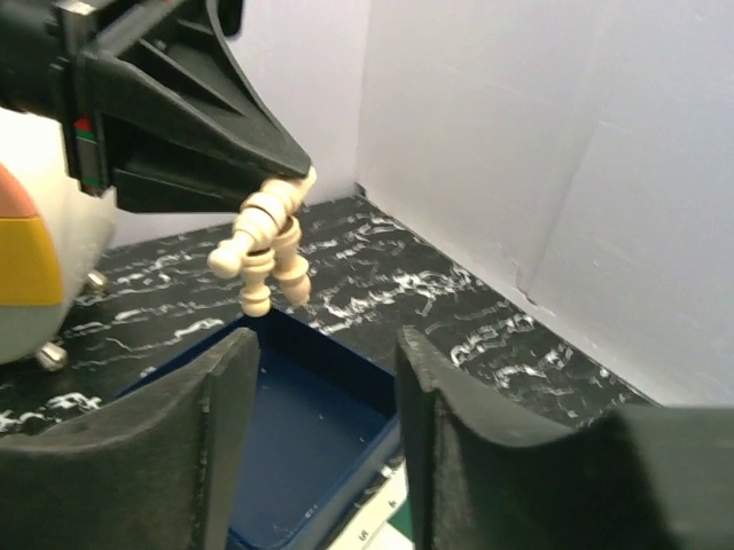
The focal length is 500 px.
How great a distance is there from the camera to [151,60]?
0.185m

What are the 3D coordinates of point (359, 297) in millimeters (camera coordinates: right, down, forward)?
(-10, 28, 617)

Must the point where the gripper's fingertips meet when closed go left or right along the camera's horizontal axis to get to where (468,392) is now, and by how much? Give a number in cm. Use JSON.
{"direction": "right", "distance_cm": 3.2}

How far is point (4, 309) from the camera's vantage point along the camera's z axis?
0.397 meters

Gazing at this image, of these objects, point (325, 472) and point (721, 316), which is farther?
point (721, 316)

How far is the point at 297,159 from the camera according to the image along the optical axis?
19.3 cm

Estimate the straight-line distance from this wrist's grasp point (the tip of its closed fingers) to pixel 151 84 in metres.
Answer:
0.107

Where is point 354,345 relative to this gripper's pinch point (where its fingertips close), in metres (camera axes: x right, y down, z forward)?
(0.000, 0.057, 0.392)

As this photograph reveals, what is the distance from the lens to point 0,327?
40.6 cm

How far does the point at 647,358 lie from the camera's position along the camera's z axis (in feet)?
1.776

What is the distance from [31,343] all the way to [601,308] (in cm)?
58.0

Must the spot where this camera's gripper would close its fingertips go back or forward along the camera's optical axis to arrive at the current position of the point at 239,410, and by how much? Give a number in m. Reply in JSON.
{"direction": "back", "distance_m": 0.021}

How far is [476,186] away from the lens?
0.679 metres

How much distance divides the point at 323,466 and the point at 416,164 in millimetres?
496

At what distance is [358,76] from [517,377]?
0.538 metres

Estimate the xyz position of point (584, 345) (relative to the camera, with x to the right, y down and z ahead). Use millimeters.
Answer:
(252, 82, 584)

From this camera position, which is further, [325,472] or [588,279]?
[588,279]

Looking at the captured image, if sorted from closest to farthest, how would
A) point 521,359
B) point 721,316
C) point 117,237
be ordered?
point 721,316
point 521,359
point 117,237

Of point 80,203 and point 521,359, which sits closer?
point 80,203

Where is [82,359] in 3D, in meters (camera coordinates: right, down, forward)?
(-0.283, 0.084, 0.479)

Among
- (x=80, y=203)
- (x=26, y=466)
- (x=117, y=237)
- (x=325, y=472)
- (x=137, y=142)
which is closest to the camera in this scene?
(x=26, y=466)

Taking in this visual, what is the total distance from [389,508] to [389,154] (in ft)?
1.861

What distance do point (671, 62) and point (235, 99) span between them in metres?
0.431

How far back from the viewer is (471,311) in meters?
0.619

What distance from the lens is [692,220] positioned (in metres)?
0.474

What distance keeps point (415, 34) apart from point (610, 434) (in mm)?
747

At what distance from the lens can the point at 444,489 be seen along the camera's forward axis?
0.081m
